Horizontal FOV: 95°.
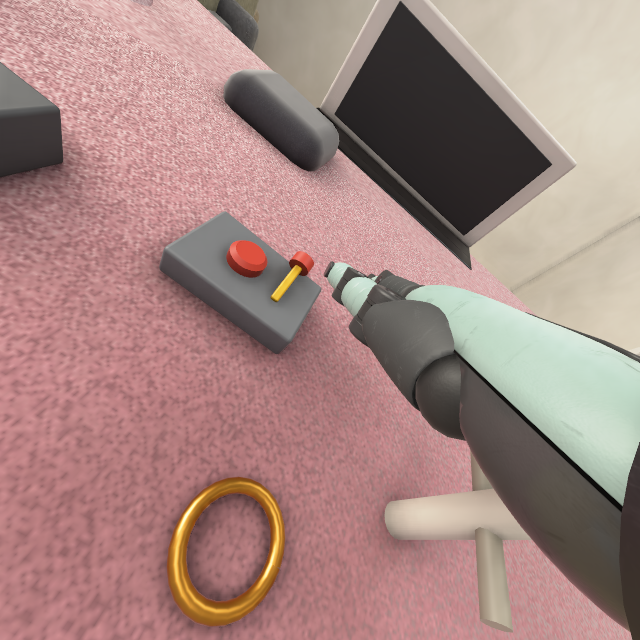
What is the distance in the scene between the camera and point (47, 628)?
0.425ft

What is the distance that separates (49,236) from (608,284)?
3.207 meters

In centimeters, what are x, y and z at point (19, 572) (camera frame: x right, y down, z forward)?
(-13.8, 11.6, 13.3)

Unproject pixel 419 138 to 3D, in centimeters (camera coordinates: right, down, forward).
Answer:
(23.6, -43.0, 68.6)

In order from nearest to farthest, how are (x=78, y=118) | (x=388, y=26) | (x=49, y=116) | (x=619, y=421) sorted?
(x=619, y=421) < (x=49, y=116) < (x=78, y=118) < (x=388, y=26)

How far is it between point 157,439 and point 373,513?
0.182m

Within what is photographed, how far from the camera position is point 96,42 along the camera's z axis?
371mm

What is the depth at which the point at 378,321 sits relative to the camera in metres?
0.100

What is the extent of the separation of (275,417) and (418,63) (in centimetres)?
76.0

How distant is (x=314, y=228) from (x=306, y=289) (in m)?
0.165

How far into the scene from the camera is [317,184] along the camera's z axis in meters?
0.508

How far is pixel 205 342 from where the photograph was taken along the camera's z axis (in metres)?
0.241

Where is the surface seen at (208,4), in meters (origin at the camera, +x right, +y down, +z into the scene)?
(-0.599, -1.695, 1.554)

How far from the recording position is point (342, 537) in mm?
220

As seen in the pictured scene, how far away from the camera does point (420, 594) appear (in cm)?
23.0

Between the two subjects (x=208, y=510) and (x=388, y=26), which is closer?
(x=208, y=510)

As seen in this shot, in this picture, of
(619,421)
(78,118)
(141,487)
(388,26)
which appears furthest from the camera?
(388,26)

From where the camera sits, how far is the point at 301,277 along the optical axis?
30.5cm

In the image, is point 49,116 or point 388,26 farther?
point 388,26

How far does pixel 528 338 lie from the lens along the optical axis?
6.1cm

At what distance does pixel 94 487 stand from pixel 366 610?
0.198 m

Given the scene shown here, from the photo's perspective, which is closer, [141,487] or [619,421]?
[619,421]

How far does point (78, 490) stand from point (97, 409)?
0.144 ft
